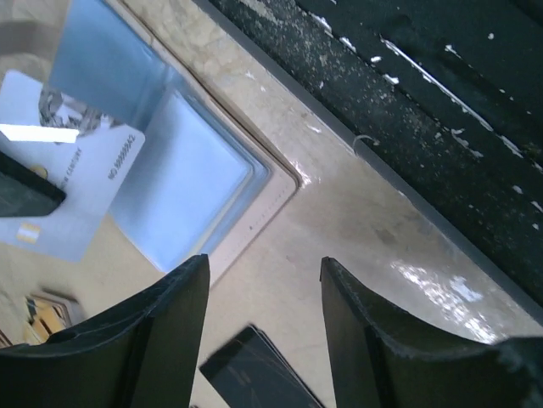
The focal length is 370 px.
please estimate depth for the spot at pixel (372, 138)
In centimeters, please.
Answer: 16.2 centimeters
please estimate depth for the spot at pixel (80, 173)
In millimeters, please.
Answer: 165 millimeters
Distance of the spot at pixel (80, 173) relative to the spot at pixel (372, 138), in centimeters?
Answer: 13.2 centimeters
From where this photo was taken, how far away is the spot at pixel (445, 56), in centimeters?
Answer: 12.1 centimeters
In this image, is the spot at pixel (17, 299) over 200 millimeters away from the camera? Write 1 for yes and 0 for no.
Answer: 1
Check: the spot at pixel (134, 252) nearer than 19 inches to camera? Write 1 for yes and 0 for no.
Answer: 1
